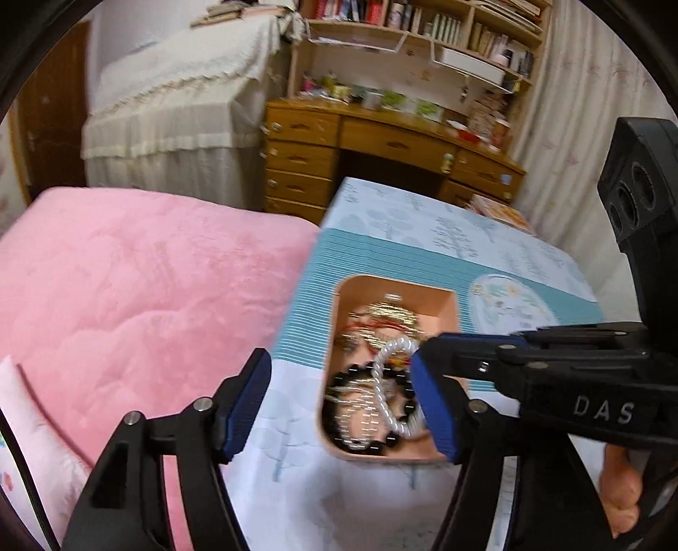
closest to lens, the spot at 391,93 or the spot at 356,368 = The spot at 356,368
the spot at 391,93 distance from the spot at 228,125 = 92.6 cm
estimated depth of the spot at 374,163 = 103.3 cm
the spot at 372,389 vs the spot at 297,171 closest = The spot at 372,389
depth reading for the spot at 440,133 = 89.9 cm
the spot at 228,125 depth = 89.5 cm
